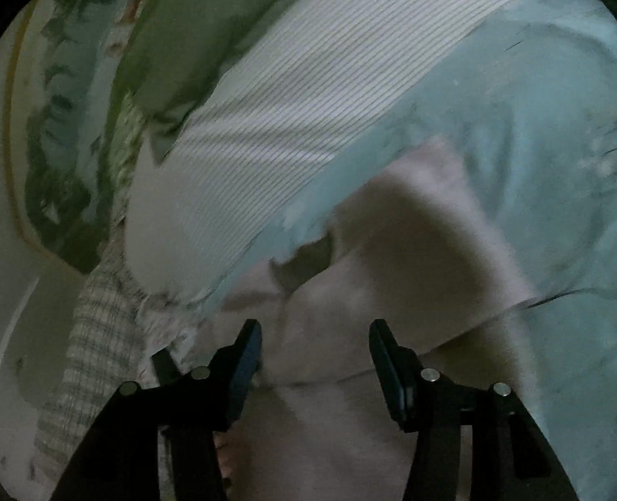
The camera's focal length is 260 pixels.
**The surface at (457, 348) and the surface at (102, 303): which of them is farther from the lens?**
The surface at (102, 303) is deeper.

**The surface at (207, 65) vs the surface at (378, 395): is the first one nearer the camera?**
No

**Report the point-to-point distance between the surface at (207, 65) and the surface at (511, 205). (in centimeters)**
Around 48.8cm, point to point.

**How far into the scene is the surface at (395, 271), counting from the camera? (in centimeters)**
I'd say 24.8cm.

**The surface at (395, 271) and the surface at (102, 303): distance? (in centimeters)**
86.3cm or so.

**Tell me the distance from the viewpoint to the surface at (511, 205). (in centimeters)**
It's roughly 15.0cm from the lens.

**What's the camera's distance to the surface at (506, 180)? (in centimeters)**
I'd say 15.5cm.

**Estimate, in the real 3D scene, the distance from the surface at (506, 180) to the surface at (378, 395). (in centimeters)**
~21.4cm

